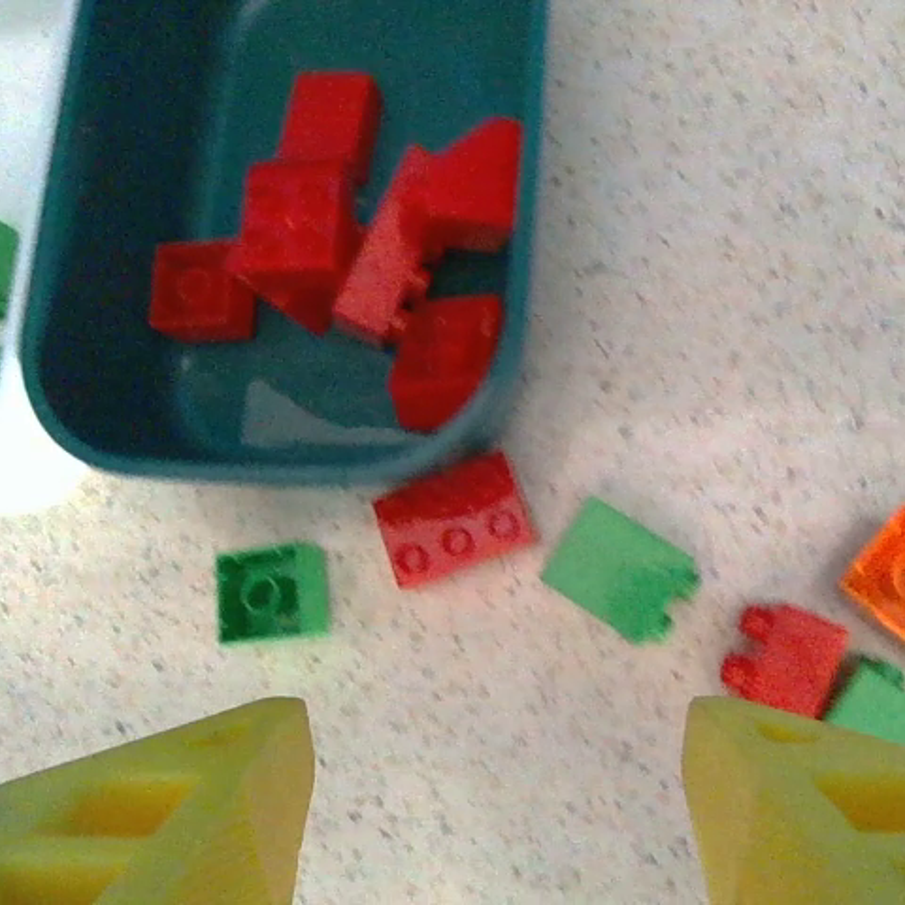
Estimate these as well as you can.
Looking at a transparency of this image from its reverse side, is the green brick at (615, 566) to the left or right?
Left.
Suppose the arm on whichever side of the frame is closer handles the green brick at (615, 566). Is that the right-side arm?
Yes.
